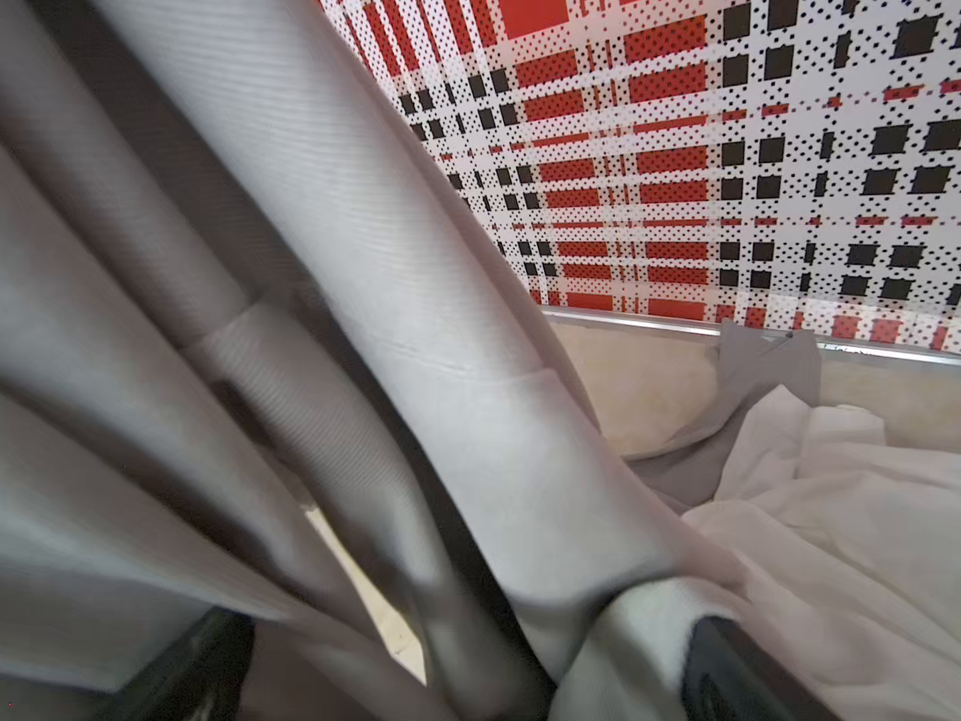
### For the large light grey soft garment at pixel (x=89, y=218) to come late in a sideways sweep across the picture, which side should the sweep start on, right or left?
right

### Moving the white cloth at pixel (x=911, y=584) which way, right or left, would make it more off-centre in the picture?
right

